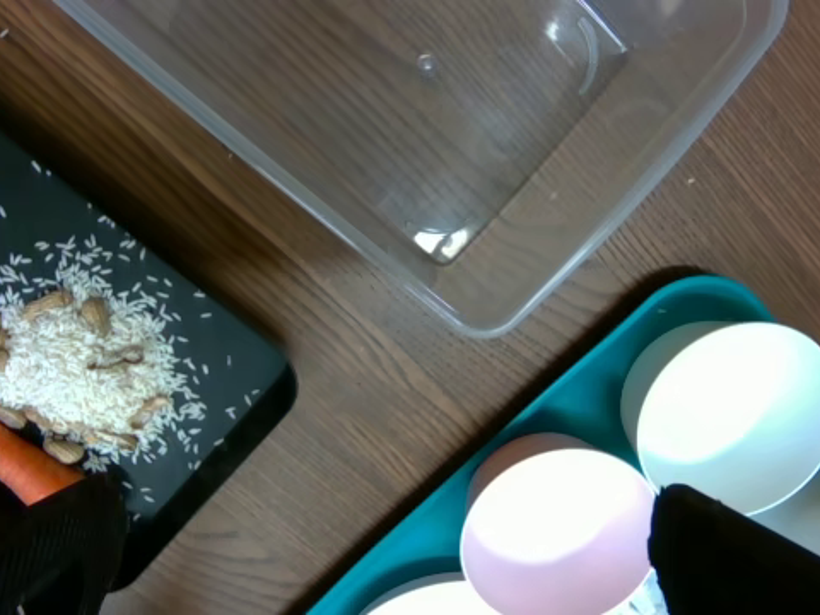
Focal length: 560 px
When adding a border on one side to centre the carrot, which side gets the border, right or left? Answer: Left.
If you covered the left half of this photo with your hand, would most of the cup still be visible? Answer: Yes.
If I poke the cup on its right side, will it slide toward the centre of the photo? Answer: Yes.
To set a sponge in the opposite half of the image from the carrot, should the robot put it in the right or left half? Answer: Right.
